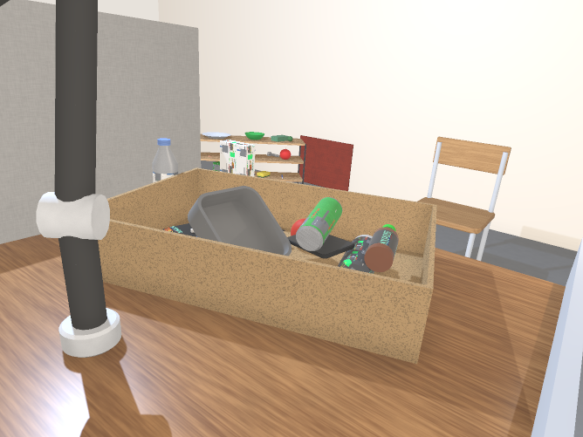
The tray at (238, 221) sits 81 cm from the camera.
Seen from the camera, the can at (318, 224) lies at a depth of 73 cm.
In this photo, of point (298, 316) and point (394, 213), the one closer to the camera is point (298, 316).
The 3D distance between the can at (318, 224) and the tray at (238, 221) comes to 18 cm.
The bottle at (381, 249) lies at roughly 68 cm from the camera.
